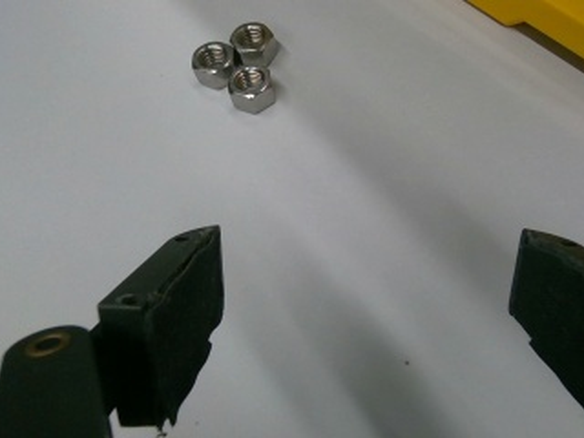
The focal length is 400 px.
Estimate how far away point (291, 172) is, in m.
0.18
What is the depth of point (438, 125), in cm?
18.4
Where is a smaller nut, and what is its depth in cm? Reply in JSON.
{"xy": [214, 55], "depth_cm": 20.5}
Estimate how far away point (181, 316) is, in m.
0.07
